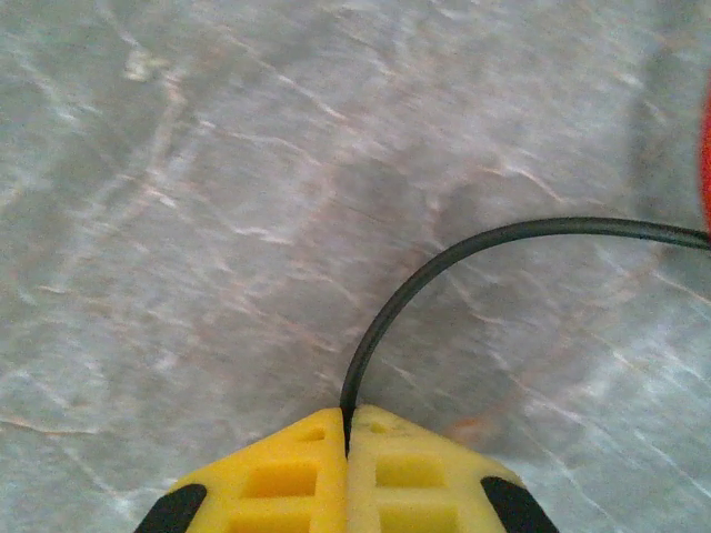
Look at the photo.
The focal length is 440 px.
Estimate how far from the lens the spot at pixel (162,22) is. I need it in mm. 88 millimeters
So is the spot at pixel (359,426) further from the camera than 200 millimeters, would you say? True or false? False
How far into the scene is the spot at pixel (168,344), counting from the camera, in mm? 99 millimeters
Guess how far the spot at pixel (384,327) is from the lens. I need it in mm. 92 millimeters
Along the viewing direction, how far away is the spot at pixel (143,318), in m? 0.099 meters
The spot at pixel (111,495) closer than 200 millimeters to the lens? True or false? True
